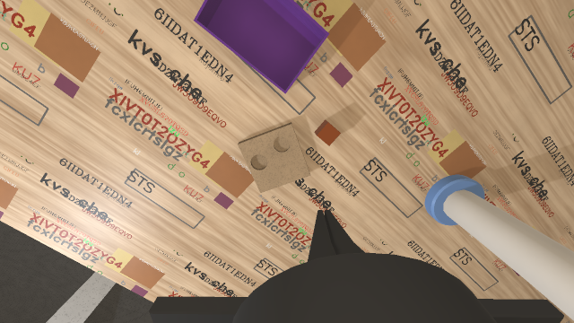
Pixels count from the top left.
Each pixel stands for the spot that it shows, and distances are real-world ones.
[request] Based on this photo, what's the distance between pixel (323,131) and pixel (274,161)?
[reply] about 3.4 inches
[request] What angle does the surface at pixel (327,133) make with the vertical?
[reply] about 89°
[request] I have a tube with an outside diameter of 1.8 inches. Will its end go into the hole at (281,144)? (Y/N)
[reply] N
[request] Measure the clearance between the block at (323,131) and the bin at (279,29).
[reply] about 2.8 inches
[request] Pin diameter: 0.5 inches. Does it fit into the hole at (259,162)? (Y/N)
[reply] Y
